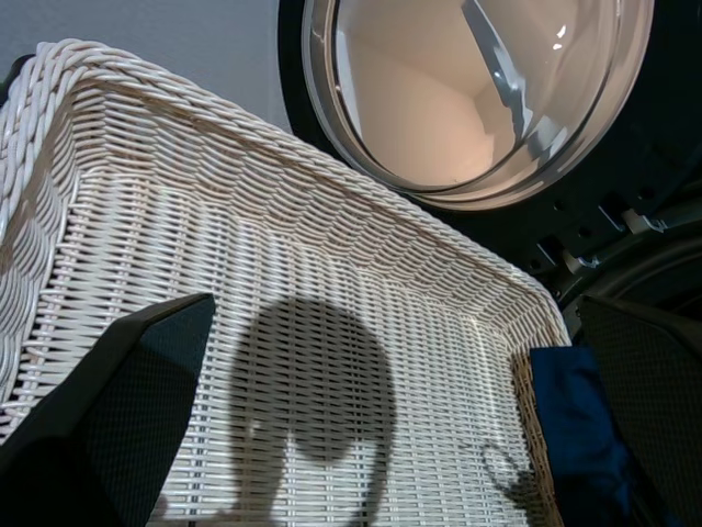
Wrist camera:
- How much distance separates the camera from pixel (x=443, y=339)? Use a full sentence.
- In camera coordinates, pixel (x=443, y=339) has a depth of 37.8 centimetres.
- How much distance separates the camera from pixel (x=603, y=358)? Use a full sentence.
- In camera coordinates, pixel (x=603, y=358) has a depth of 9.9 centimetres.
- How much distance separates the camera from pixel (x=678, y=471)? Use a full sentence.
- In camera coordinates, pixel (x=678, y=471) has a depth of 7.8 centimetres.
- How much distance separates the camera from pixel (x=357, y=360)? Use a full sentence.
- In camera coordinates, pixel (x=357, y=360) has a depth of 30.0 centimetres.
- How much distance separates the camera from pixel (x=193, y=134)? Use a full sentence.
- In camera coordinates, pixel (x=193, y=134) has a depth of 24.6 centimetres.
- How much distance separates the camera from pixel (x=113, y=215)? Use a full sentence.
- In camera coordinates, pixel (x=113, y=215) has a depth of 23.4 centimetres.
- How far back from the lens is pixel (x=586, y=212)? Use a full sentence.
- Measured from the camera, pixel (x=586, y=212) is 37.7 centimetres away.
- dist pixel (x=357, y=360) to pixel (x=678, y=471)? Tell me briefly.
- Straight-line distance, pixel (x=357, y=360) to pixel (x=678, y=471): 23.0 centimetres.
